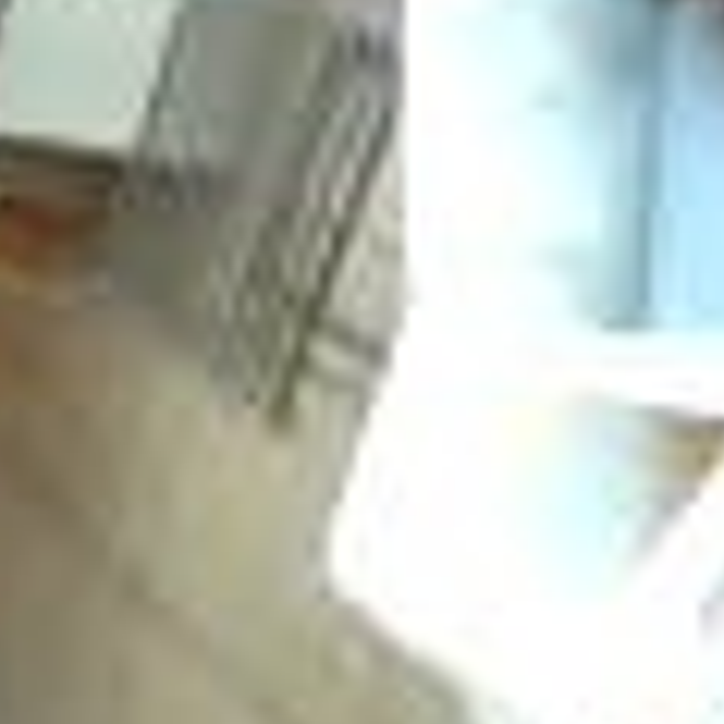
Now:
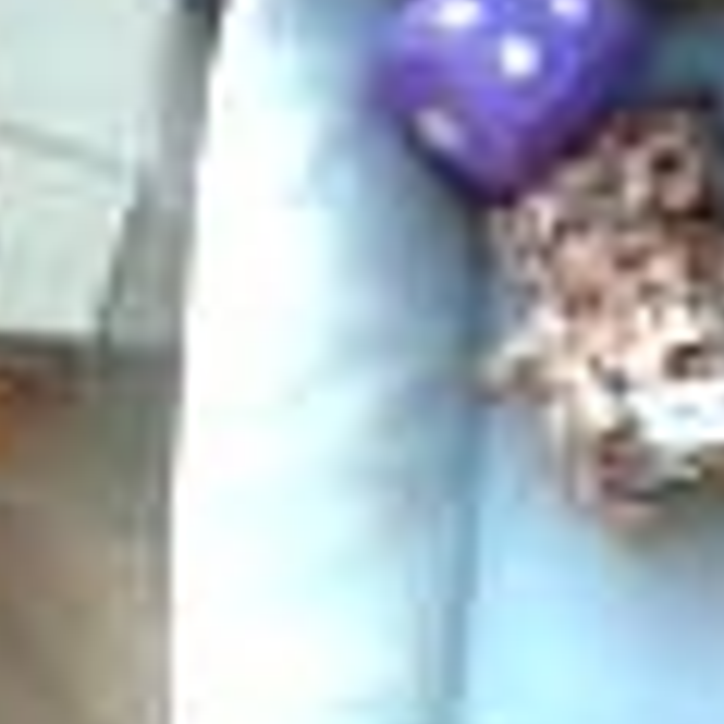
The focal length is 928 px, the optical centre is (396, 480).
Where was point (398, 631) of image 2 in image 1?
[602, 201]
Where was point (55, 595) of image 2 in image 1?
[86, 435]
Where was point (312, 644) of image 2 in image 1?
[532, 180]
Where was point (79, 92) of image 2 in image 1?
out of view
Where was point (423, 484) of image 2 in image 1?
[622, 56]
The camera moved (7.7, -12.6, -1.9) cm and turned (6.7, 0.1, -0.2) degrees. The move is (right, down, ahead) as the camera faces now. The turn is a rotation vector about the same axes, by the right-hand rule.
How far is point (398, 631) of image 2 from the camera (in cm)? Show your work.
Same point in image 1: (602, 201)
Lens distortion: too large to triangulate
Depth ≈ 37.1 cm
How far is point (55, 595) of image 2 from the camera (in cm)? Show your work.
Same point in image 1: (86, 435)
Lens distortion: too large to triangulate
Depth ≈ 200.7 cm
